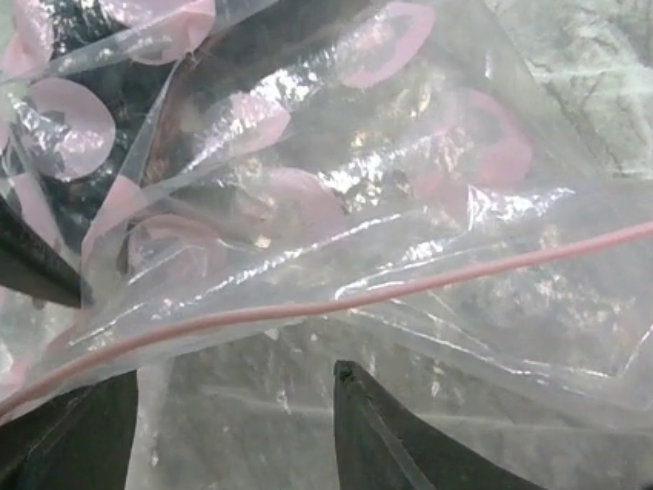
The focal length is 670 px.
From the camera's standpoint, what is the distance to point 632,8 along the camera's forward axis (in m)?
0.203

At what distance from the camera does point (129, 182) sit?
0.527 feet

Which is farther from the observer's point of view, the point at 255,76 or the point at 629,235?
the point at 629,235

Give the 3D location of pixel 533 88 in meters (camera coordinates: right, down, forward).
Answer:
(0.060, -0.046, 0.206)

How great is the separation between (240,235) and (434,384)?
82mm

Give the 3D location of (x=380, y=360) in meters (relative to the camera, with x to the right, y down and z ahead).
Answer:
(0.016, 0.036, 0.211)

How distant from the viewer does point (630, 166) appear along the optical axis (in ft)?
0.655

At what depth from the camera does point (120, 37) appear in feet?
0.539

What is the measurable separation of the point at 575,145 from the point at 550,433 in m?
0.084

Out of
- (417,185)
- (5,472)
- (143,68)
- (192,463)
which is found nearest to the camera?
(5,472)

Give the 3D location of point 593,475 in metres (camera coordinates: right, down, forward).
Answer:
(0.076, 0.066, 0.196)

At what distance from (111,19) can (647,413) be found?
0.179m

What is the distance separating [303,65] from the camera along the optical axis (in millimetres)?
177

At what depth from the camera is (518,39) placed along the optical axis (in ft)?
0.686

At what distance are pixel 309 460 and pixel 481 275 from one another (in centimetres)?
8.2

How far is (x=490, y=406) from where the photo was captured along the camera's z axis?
0.667 ft

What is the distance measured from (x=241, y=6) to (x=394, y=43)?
43mm

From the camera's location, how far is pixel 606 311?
19.6cm

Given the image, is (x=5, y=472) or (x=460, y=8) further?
(x=460, y=8)

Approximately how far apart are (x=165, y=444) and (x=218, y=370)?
3.4cm

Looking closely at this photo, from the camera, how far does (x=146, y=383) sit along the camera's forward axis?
0.230m

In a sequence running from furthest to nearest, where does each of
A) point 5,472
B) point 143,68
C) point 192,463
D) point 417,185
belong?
1. point 192,463
2. point 417,185
3. point 143,68
4. point 5,472

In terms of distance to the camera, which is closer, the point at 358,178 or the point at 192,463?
the point at 358,178
